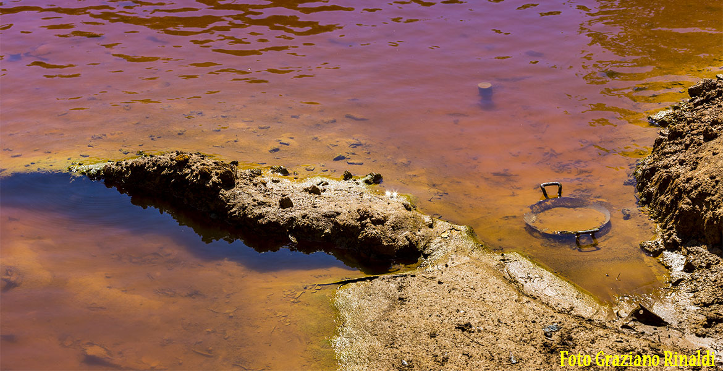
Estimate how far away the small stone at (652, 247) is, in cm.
391.4
